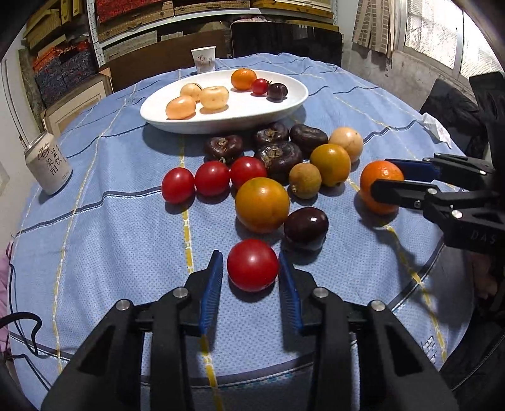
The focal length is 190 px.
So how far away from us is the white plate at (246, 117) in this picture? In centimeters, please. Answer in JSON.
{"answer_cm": 18.0}
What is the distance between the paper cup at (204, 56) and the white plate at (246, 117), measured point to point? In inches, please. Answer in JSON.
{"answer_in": 16.7}
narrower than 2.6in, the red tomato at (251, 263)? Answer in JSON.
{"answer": true}
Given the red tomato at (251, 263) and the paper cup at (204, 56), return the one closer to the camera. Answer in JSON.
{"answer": "red tomato"}
